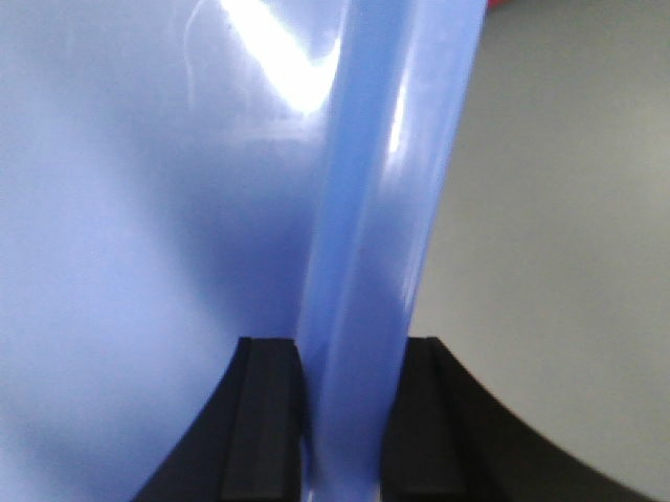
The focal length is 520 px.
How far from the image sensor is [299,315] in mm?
148

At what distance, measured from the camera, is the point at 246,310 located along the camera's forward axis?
15.2cm

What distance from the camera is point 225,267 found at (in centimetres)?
14.8

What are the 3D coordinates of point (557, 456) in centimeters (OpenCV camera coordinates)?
(2.9, 2.9, 6.9)

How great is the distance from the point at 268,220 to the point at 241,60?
0.042m

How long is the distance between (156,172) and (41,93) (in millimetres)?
34

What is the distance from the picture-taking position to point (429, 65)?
0.095 metres

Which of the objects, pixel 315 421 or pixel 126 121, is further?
pixel 126 121

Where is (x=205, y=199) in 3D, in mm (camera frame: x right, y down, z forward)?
(-35, -9, 141)

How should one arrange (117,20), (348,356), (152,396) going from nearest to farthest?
(348,356), (117,20), (152,396)

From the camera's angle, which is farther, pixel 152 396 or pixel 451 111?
pixel 152 396

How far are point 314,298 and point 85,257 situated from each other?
0.216 feet

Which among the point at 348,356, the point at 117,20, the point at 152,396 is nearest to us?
the point at 348,356

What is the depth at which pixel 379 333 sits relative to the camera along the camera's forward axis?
9.8 cm

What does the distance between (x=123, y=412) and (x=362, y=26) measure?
131 mm

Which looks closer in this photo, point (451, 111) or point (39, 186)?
point (451, 111)

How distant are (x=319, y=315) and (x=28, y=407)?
0.099 m

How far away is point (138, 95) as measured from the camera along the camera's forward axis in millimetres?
132

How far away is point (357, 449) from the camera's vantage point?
0.300ft

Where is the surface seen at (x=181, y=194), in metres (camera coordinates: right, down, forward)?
(-0.041, -0.011, 0.141)

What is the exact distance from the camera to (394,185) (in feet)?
0.341

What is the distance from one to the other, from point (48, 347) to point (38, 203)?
0.042 m

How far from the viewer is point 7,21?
0.419ft
